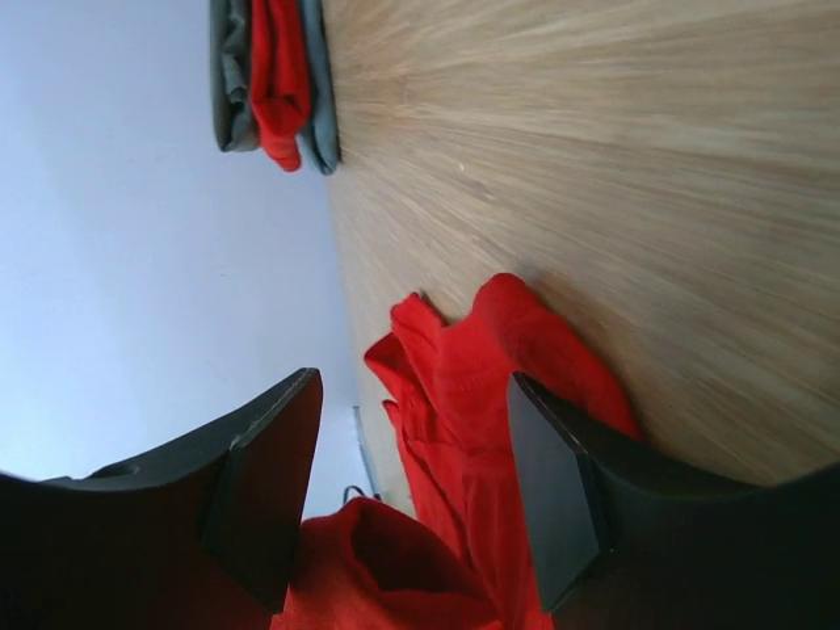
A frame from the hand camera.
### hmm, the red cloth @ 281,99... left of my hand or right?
Left.

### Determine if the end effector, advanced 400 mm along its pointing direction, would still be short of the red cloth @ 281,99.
Nope.

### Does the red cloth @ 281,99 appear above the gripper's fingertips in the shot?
Yep.

